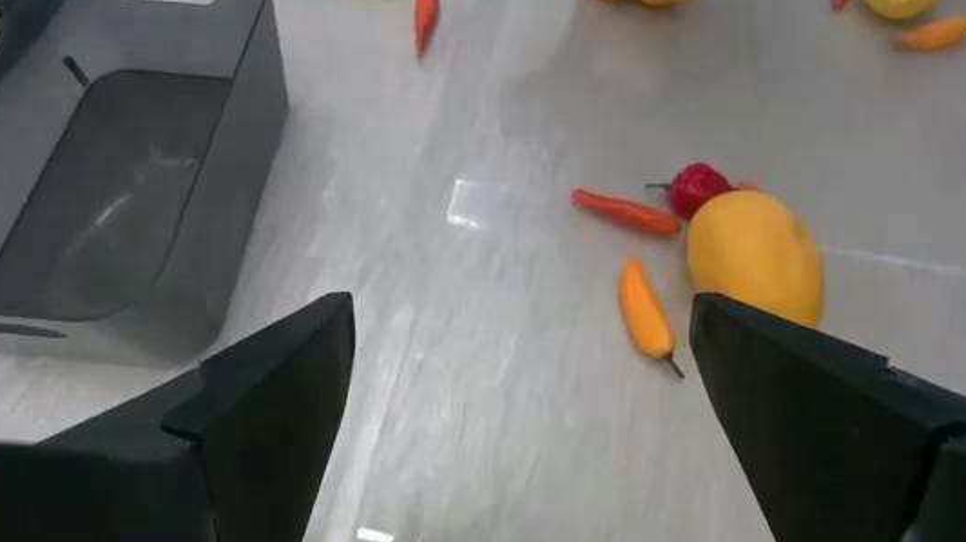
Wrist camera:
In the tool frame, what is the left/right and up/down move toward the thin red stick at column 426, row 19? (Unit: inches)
left 1.6, then up 2.1

